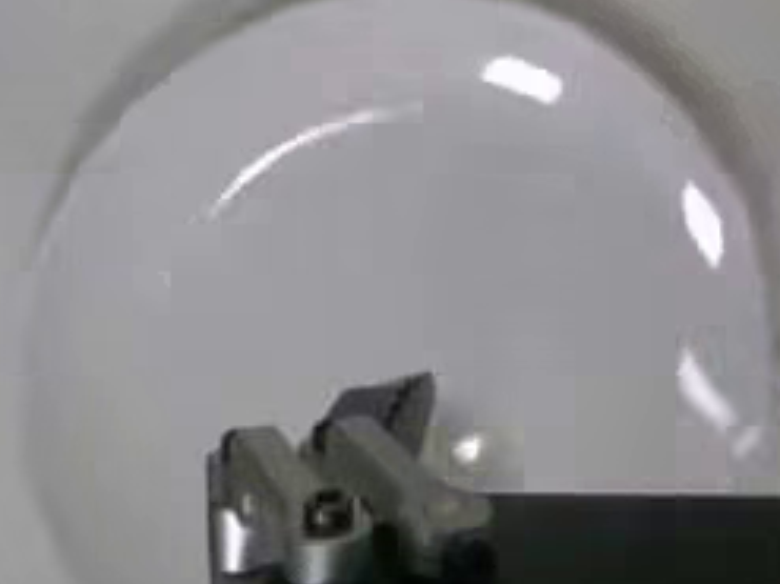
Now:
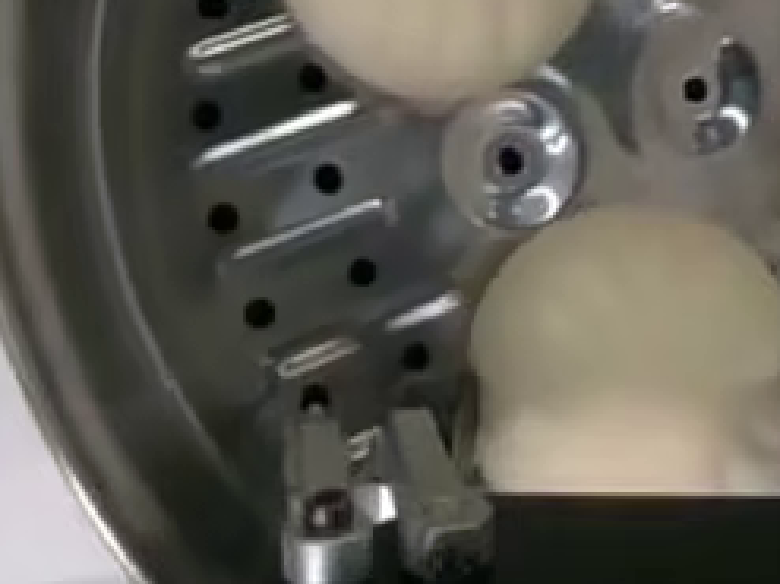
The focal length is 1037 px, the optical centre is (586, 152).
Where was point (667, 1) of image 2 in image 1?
out of view
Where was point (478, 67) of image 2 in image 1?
out of view
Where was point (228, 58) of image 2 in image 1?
out of view
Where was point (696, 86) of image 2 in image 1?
out of view
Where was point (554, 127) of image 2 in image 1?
out of view
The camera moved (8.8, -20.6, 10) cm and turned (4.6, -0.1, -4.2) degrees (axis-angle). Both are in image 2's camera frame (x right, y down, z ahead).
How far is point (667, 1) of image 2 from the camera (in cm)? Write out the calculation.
Match in image 1: out of view, so can't triangulate
Depth by eye ~ 26.2 cm
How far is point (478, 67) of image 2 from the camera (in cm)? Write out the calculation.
Match in image 1: out of view, so can't triangulate
Depth by eye ~ 21.6 cm
